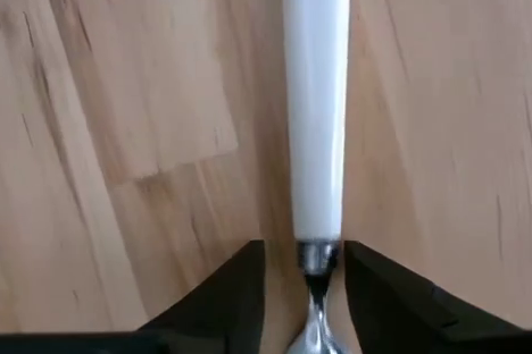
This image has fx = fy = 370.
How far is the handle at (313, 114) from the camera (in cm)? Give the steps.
Physical span: about 1.4 cm
Edge pixels: (289, 114), (345, 114)
Span in the image = 345 - 289 = 56 px
Distance from the camera = focal length * physical span / span in the image = 370 * 1.4 / 56 = 9.2 cm
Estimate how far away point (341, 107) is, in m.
0.092
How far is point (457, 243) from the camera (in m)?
0.102
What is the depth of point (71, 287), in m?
0.114
